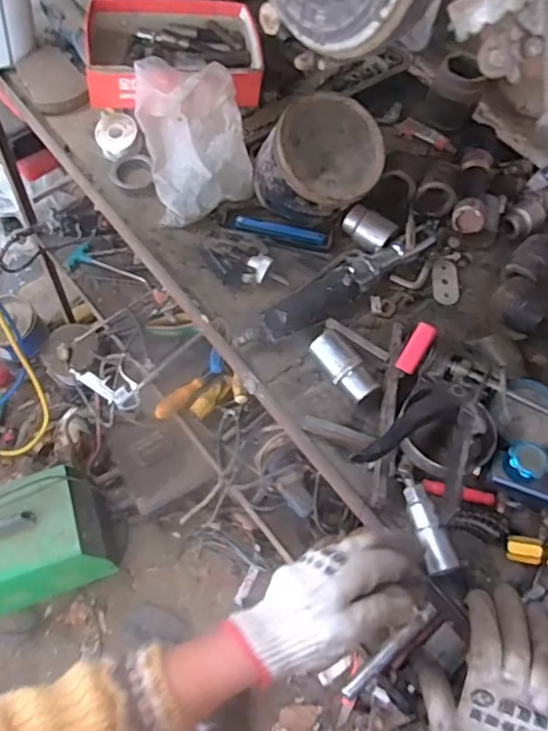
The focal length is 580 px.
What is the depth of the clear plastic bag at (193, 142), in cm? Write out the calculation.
Endpoints: (150, 56), (191, 224)
True size ~ 20.8 cm
Size in pixels = sqrt((191 - 150)**2 + (224 - 56)**2) = 173 px
Depth = focal length * true size / size in pixels = 580 * 20.8 / 173 = 69.7 cm
